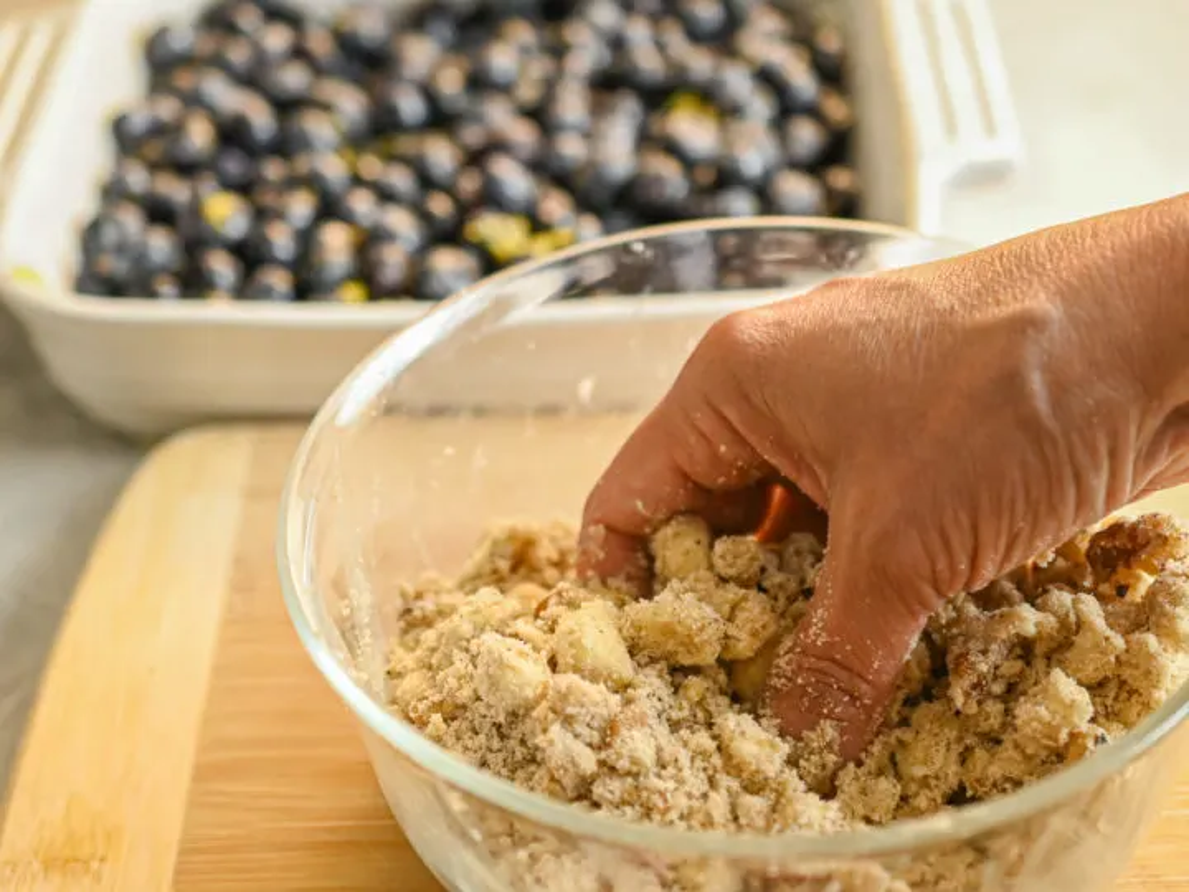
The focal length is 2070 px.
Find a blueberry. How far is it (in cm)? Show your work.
Position in the image: (329, 256)
Edge pixels: (317, 293), (341, 220)
Span in pixels = √((341 - 317)² + (293 - 220)²) = 77 px
True span ≈ 1.6 cm
Distance = focal length × true span / span in pixels = 2070 × 1.6 / 77 = 43.0 cm
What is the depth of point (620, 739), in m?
0.26
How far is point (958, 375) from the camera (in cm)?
24.3
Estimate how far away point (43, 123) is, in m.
0.43
